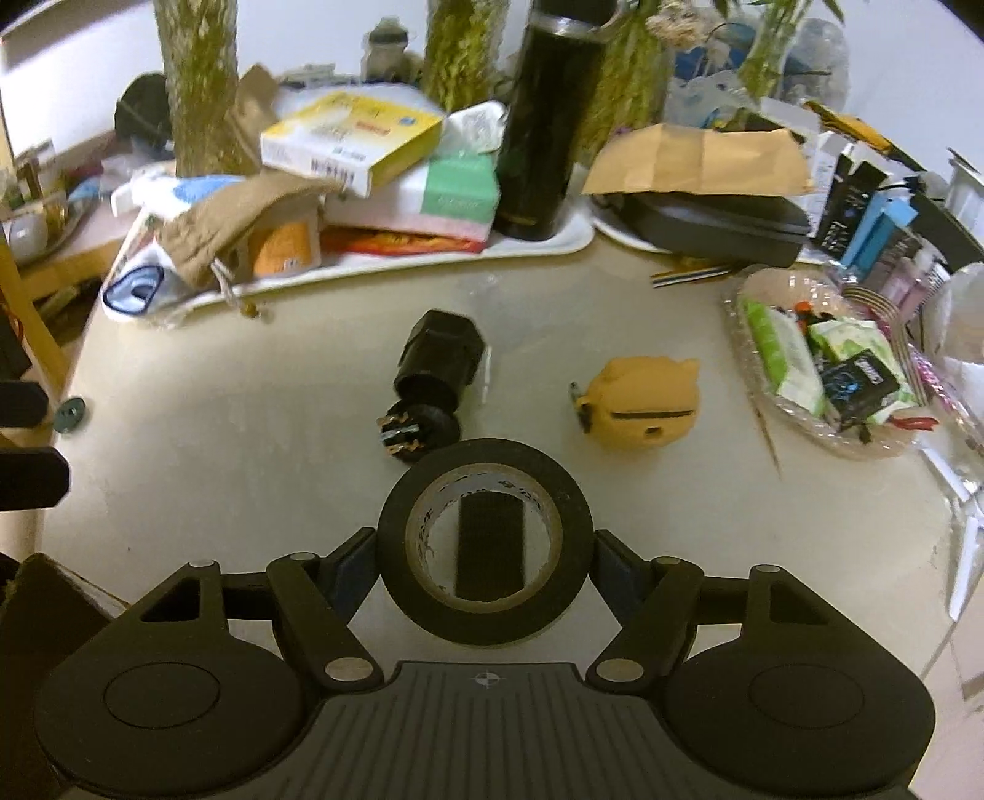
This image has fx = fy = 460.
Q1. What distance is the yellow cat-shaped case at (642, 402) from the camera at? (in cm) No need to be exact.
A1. about 24 cm

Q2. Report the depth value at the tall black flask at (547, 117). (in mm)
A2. about 291 mm

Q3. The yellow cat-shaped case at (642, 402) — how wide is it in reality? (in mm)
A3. about 53 mm

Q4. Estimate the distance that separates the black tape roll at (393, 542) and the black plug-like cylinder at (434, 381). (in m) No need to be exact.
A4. about 0.12 m

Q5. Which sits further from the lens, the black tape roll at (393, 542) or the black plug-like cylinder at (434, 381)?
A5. the black plug-like cylinder

